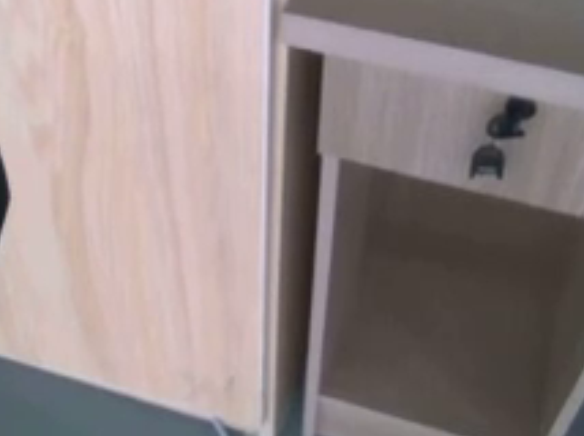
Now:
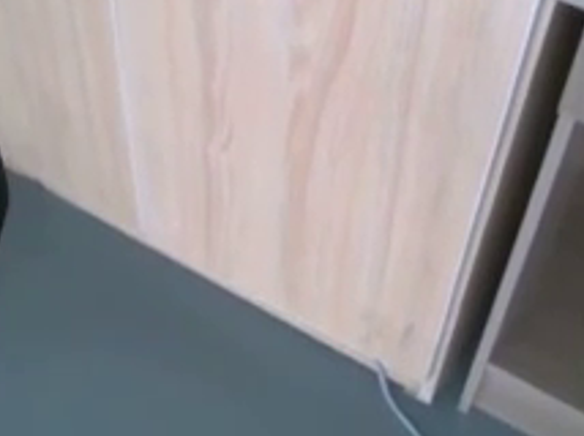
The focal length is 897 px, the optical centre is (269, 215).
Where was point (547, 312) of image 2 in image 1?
[368, 326]
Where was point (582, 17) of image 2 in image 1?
[317, 59]
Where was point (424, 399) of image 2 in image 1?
out of view
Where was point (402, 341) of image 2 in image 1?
[227, 394]
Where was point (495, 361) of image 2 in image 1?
[326, 392]
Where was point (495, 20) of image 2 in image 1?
[230, 74]
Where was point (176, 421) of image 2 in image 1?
out of view
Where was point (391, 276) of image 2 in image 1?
[199, 334]
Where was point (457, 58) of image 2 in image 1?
[202, 116]
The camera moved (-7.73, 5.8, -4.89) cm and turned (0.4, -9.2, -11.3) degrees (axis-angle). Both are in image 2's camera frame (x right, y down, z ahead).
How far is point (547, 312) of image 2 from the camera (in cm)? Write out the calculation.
Match in image 1: (368, 326)
Lens distortion: small
With the camera's turn undone = (368, 326) rotated by (-0.4, 9.2, 11.3) degrees = (491, 368)
Shift in x = 491 − 547 = -56 px
Pixels from centre = 491 − 269 = 222 px
Depth = (focal length × move right − pixels from centre × move ahead) / shift = (897 × (-7.73) − 222 × (-4.89)) / (-56) = (-6933.81 − (-1085.58)) / (-56) = -5848.23 / (-56) = 104.4 cm
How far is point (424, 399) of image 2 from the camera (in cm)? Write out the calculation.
Match in image 1: out of view, so can't triangulate
Depth by eye ≈ 106.2 cm
